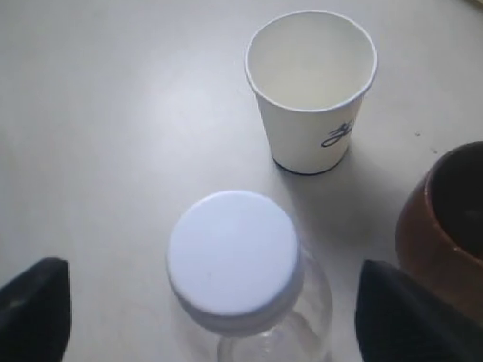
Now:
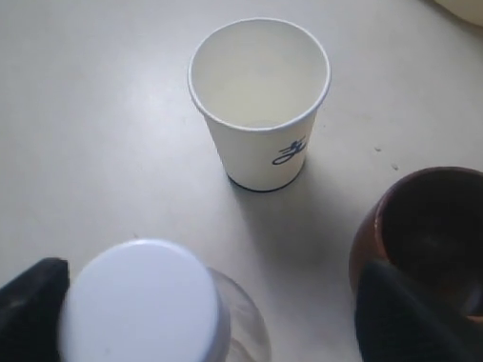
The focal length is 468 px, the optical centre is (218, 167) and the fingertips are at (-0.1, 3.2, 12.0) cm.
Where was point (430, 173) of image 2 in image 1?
[474, 147]
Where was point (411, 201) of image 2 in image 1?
[456, 175]
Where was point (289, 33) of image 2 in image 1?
[337, 25]
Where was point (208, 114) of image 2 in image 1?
[263, 97]
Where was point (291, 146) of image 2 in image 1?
[340, 128]
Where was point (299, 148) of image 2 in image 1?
[346, 130]
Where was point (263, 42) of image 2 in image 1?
[312, 33]
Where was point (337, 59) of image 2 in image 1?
[380, 49]
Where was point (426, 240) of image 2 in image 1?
[471, 213]
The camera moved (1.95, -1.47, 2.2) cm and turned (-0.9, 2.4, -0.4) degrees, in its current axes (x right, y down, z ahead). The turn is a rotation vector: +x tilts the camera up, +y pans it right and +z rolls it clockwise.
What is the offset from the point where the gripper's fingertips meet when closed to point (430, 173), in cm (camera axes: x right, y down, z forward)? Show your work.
In image 1: (474, 147)
Lens distortion: small
With the camera's turn undone = (474, 147) rotated by (0.9, -2.4, 0.4) degrees = (449, 142)
Shift in y = 142 − 173 = -31 px
Pixels from centre = 142 − 167 = -25 px
Depth = (focal length × move down − pixels from centre × move ahead) / shift = (468 × (-1.47) − (-25) × 2.2) / (-31) = (-687.96 − (-55)) / (-31) = -632.96 / (-31) = 20.4 cm
Right of the camera = (x − centre x) × depth / focal length = (430 − 218) × 20.4 / 468 = 9.2 cm
Down from the camera = (y − centre y) × depth / focal length = (173 − 167) × 20.4 / 468 = 0.3 cm
From the fingertips = (right, down, depth) − fingertips = (9.2, 0.3, 20.4) − (-0.1, 3.2, 12.0) = (9.3, -2.9, 8.4) cm
Is that point where the fingertips would close? no
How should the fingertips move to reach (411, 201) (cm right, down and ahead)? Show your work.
In image 1: (456, 175)
Lens distortion: small
With the camera's turn undone = (456, 175) rotated by (0.9, -2.4, 0.4) degrees = (432, 169)
Shift in y = 169 − 201 = -32 px
Pixels from centre = 169 − 167 = 2 px
Depth = (focal length × move down − pixels from centre × move ahead) / shift = (468 × (-1.47) − 2 × 2.2) / (-32) = (-687.96 − 4.4) / (-32) = -692.36 / (-32) = 21.6 cm
Right of the camera = (x − centre x) × depth / focal length = (411 − 218) × 21.6 / 468 = 8.9 cm
Down from the camera = (y − centre y) × depth / focal length = (201 − 167) × 21.6 / 468 = 1.6 cm
From the fingertips = (right, down, depth) − fingertips = (8.9, 1.6, 21.6) − (-0.1, 3.2, 12.0) = (9.0, -1.6, 9.6) cm
Is that point where the fingertips would close? no
